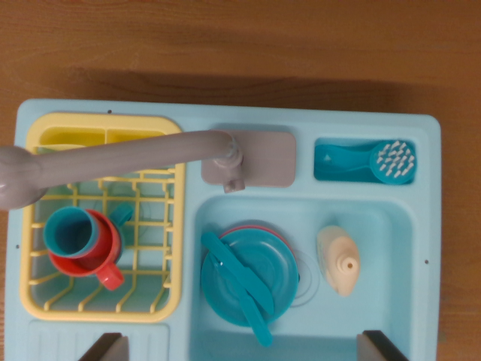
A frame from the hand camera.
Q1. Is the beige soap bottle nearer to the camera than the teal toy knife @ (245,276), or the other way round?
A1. The beige soap bottle.

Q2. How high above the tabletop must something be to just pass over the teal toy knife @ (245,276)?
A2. 5.9 cm.

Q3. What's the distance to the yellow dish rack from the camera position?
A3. 47.3 cm.

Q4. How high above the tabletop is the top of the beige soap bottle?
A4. 14.1 cm.

